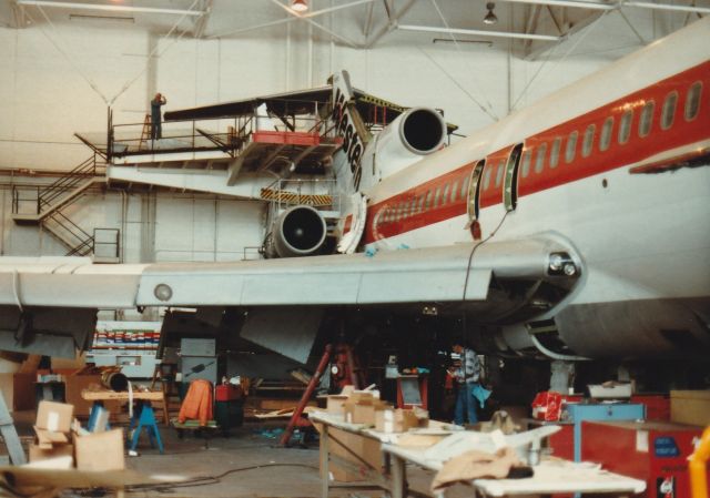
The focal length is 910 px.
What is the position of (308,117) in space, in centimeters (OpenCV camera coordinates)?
(-145, -417, 2862)

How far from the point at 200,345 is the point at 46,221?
16052mm

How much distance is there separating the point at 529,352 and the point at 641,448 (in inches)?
176

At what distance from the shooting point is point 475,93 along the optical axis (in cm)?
2961

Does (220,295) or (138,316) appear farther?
(138,316)

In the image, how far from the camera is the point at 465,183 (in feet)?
38.6

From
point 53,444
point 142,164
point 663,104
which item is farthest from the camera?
point 142,164

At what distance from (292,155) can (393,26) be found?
4723 mm

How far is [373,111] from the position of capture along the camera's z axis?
23.7m

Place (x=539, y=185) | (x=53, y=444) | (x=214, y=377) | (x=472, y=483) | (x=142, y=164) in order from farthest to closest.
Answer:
(x=142, y=164) → (x=214, y=377) → (x=539, y=185) → (x=53, y=444) → (x=472, y=483)

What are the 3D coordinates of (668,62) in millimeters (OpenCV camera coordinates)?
(2924, -1739, 8453)

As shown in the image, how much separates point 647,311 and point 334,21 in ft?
72.4

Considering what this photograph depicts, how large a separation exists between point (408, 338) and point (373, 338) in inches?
26.7

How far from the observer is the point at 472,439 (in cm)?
553

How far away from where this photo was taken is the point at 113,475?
3.87 meters

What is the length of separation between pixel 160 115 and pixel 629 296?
779 inches

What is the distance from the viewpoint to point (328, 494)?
8.95 m

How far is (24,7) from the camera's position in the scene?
26.8 m

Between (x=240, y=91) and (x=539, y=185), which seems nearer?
(x=539, y=185)

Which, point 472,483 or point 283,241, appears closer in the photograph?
point 472,483

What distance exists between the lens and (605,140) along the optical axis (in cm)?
898

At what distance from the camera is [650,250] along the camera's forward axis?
329 inches

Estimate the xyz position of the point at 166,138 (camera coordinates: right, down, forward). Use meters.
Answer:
(-5.59, -3.30, 26.92)
